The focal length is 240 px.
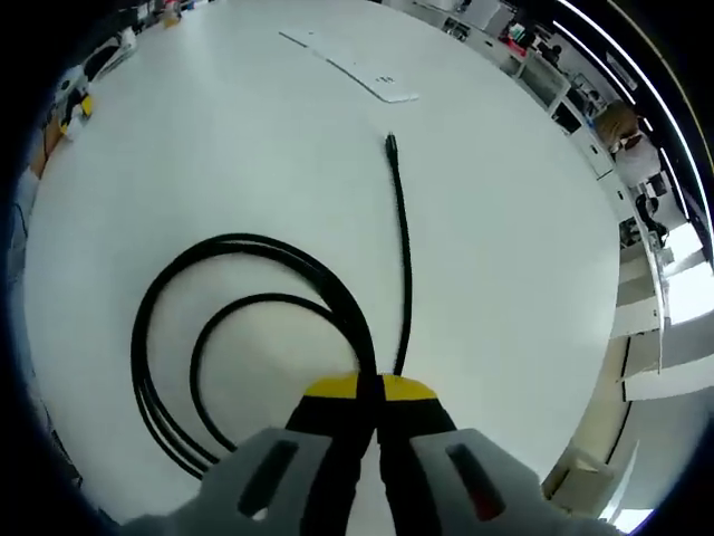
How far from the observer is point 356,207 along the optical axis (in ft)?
0.51

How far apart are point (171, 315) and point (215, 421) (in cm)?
6.8

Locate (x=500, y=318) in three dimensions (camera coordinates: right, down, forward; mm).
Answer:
(102, 36, 163)

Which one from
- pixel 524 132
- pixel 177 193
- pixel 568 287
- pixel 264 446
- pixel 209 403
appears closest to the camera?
pixel 264 446

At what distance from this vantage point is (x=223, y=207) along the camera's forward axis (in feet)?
0.42

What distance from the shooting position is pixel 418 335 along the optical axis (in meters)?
0.14

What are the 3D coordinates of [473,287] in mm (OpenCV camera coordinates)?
(77, 11, 163)

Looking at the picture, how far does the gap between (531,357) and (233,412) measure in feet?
0.75

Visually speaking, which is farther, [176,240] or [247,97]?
[247,97]

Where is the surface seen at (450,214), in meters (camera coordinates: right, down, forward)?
(0.063, -0.046, 0.175)

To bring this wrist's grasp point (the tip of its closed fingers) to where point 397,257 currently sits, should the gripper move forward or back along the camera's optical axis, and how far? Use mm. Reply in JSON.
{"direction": "forward", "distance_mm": 24}

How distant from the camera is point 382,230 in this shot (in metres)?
0.15

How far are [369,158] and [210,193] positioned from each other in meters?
0.12

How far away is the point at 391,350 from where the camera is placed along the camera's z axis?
0.439ft

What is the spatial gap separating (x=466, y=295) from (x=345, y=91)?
0.23m

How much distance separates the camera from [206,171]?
0.13m

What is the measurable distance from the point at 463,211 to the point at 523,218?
9.0 cm

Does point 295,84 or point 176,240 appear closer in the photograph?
point 176,240

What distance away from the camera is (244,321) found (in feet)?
0.38

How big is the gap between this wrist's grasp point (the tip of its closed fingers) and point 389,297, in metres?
0.04

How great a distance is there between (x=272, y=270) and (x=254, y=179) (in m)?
0.07

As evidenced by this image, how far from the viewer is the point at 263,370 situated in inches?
4.37

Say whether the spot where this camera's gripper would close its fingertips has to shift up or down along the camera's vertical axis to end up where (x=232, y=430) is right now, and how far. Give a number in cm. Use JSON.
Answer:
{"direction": "down", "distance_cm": 3.4}

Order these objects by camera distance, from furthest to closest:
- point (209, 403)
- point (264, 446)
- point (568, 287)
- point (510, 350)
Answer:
point (568, 287) > point (510, 350) > point (209, 403) > point (264, 446)

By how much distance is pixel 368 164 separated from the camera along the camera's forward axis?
168 mm

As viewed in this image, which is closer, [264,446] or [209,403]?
[264,446]

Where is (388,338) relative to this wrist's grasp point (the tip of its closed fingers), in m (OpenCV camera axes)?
(0.000, -0.016, 0.008)
